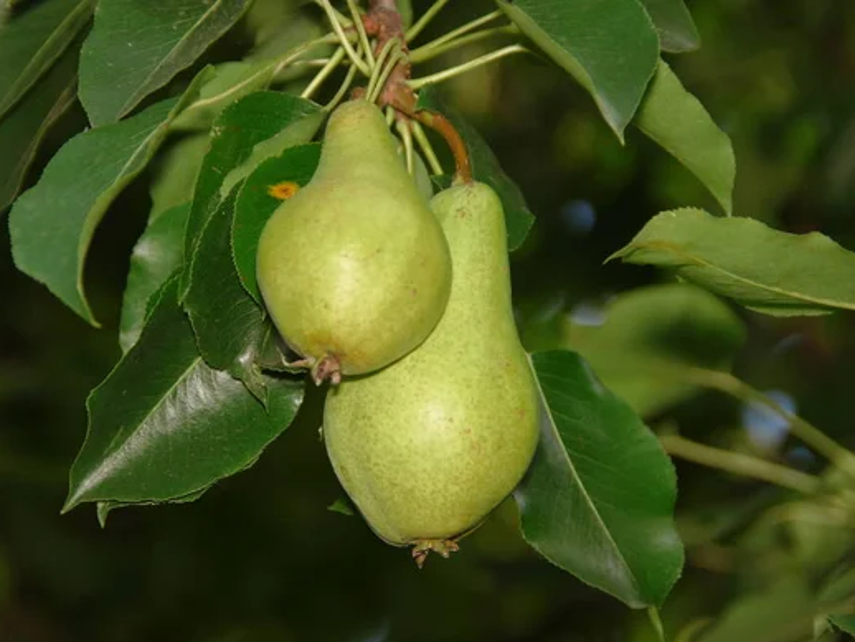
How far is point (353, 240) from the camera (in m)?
0.850
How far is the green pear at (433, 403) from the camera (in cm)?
87.8
